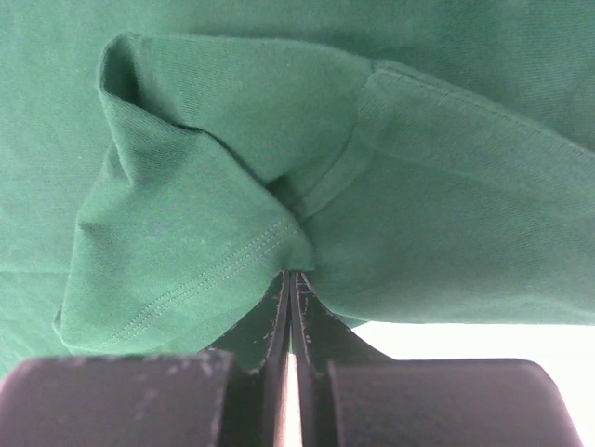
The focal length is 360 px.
[INFO] closer to viewer the point at [38, 223] vs the point at [179, 302]: the point at [179, 302]
[INFO] the point at [258, 17] depth from viewpoint: 12.5 cm
[INFO] depth of the point at [138, 25]: 14.6 cm
[INFO] nearer of the point at [420, 276] and the point at [46, 110]: the point at [420, 276]
